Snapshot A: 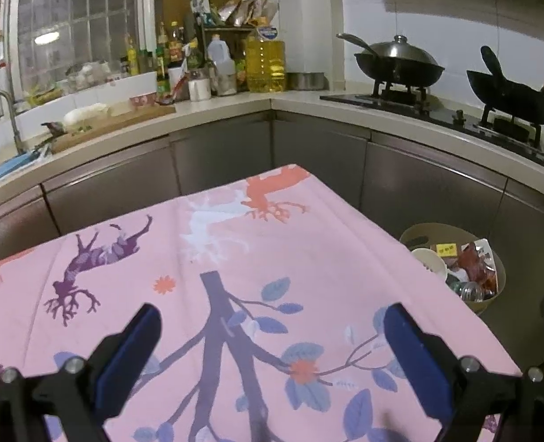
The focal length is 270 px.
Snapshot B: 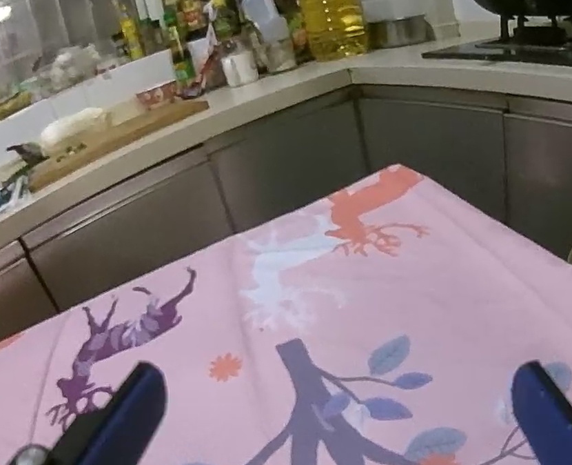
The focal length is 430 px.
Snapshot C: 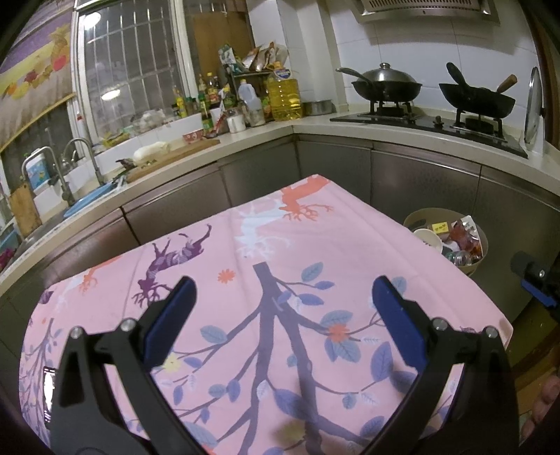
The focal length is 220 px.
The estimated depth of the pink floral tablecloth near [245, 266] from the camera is 0.359 m.
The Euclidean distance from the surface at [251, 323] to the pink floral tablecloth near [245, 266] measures 0.112 m.
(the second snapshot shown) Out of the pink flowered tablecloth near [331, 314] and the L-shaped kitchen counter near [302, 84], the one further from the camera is the L-shaped kitchen counter.
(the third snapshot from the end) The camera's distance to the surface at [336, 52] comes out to 1.079 m.
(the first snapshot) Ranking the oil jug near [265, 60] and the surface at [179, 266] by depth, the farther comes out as the oil jug near [265, 60].
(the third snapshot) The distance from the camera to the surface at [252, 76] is 1.039 m.
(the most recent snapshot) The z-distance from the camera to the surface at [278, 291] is 0.306 m.
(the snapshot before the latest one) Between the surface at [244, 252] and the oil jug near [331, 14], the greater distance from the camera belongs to the oil jug near [331, 14].
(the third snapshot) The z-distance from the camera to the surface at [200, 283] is 0.341 m.
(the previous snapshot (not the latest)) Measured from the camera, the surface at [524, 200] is 0.672 m away.
